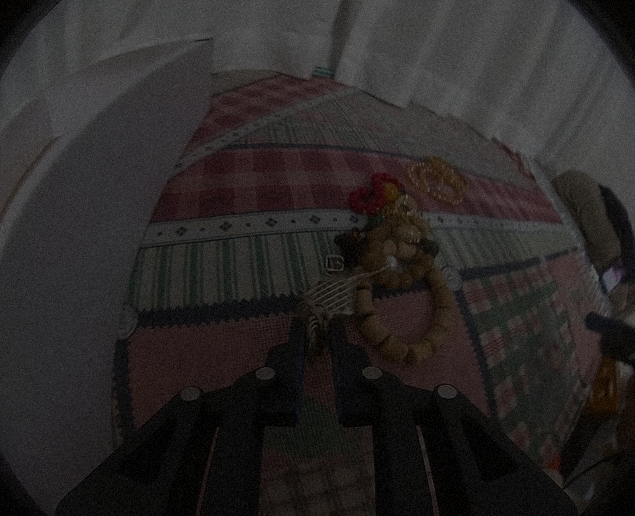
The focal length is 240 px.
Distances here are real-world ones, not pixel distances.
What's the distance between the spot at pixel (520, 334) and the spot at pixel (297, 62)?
506 mm
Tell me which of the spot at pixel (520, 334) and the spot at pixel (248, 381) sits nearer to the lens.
the spot at pixel (248, 381)
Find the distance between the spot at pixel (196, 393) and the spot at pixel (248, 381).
18 mm
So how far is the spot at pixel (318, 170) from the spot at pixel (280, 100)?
168 mm
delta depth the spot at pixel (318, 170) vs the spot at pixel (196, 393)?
153 mm
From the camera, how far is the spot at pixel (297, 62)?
322 mm
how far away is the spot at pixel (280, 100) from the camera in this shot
289 mm
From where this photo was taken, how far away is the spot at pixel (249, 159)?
207 mm
